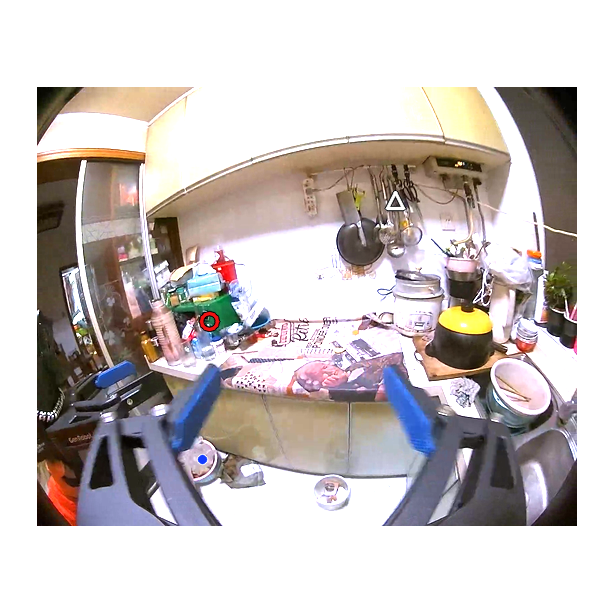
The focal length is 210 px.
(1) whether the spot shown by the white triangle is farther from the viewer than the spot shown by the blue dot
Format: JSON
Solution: {"value": false}
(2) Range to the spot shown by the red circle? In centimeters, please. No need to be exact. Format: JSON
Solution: {"value_cm": 100}
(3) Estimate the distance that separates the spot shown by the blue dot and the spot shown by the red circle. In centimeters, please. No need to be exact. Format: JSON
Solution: {"value_cm": 88}
